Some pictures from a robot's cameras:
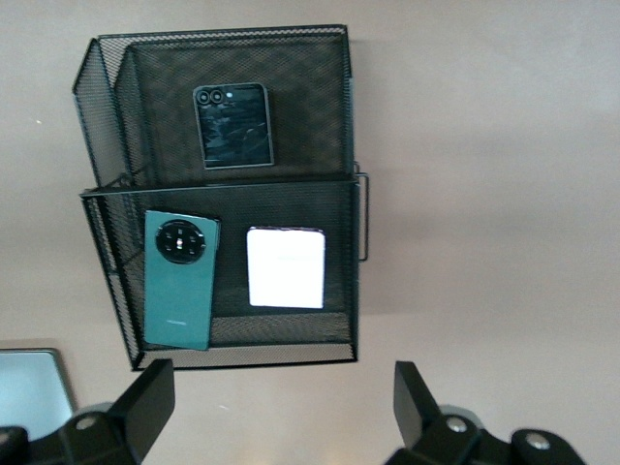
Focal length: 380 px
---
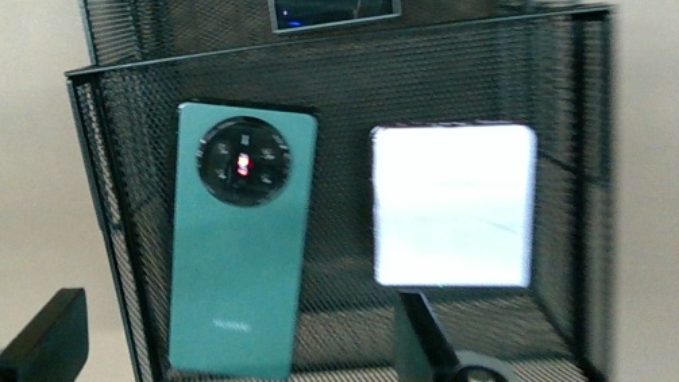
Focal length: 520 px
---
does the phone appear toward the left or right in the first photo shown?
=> left
